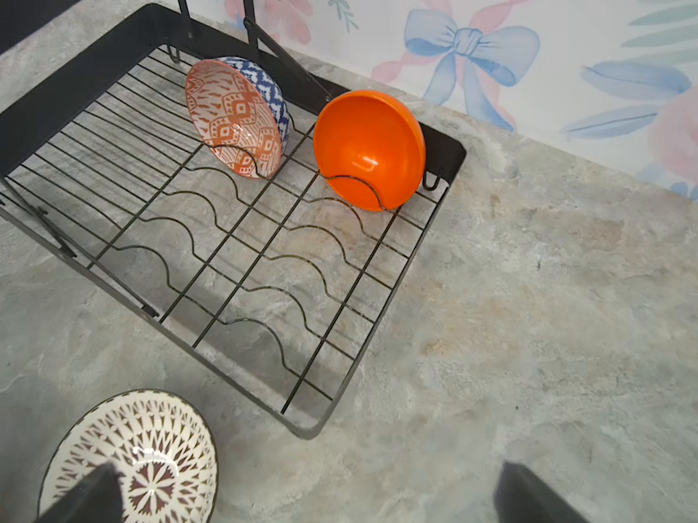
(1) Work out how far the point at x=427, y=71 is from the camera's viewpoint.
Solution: It's roughly 49.2 centimeters from the lens.
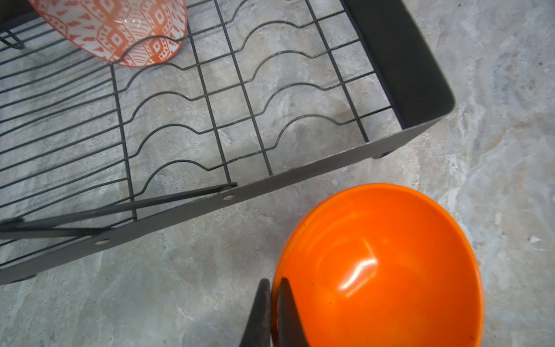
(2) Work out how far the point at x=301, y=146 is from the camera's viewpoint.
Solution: It's roughly 19.6 centimeters from the lens.
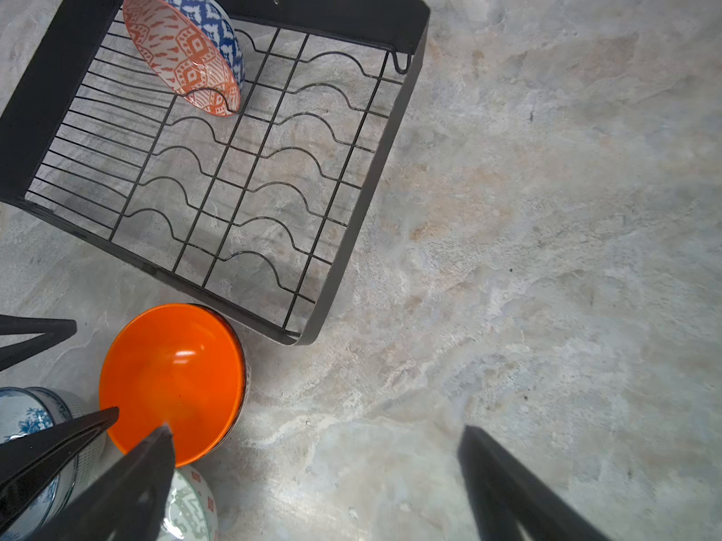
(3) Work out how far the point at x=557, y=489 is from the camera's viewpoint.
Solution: It's roughly 25.2 centimeters from the lens.
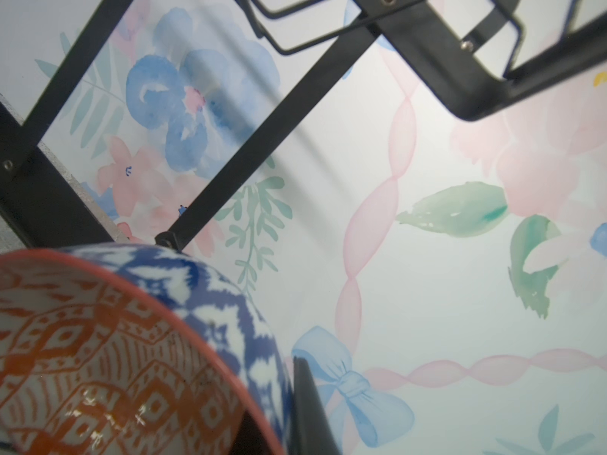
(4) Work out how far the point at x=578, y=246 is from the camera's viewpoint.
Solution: It's roughly 24.0 centimeters from the lens.
